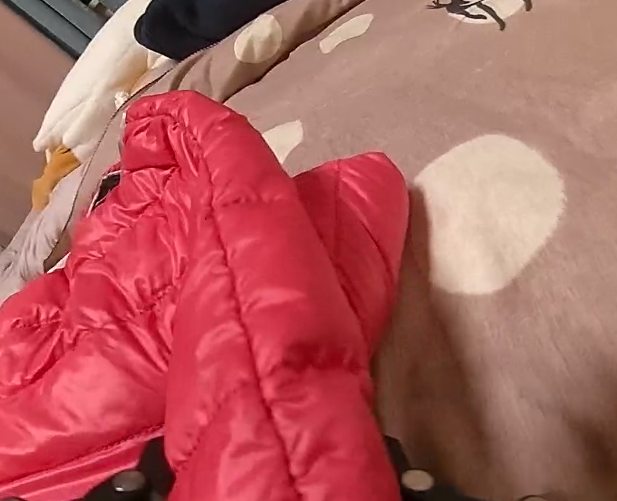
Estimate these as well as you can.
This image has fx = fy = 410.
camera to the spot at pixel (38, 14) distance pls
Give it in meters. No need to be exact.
Around 0.93 meters.

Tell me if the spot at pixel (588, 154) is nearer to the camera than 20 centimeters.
Yes.

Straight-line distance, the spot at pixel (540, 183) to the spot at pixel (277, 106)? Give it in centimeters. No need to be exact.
Around 27 centimeters.

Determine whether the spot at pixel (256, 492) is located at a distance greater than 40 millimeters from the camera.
Yes.

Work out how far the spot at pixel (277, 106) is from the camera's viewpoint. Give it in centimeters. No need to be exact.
Around 34 centimeters.

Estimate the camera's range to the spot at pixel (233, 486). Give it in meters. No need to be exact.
Around 0.06 meters.

